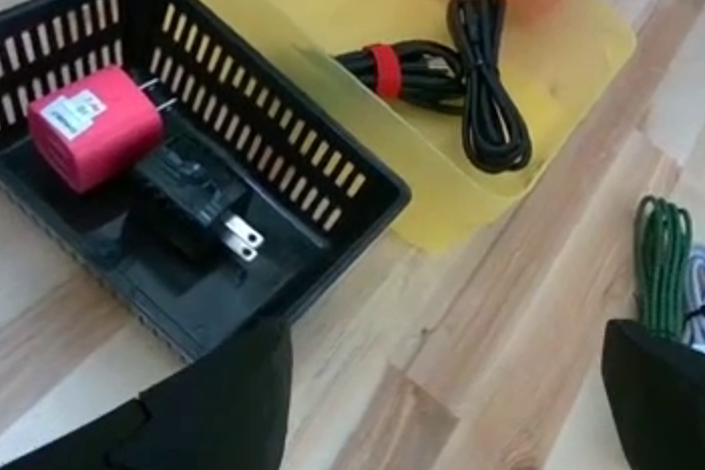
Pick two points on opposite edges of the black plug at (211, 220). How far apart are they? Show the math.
Actual size ~ 5.9 cm
Endpoints: (147, 156), (250, 259)
Apparent size = sqrt((250 - 147)**2 + (259 - 156)**2) = 146 px
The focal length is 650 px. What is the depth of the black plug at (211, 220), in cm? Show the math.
Distance = focal length * actual size / apparent size = 650 * 5.9 / 146 = 26.3 cm
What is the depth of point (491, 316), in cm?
32.2
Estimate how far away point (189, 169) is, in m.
0.263
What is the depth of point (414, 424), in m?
0.279
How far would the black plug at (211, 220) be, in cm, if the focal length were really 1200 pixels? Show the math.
Distance = focal length * actual size / apparent size = 1200 * 5.9 / 146 = 48.5 cm
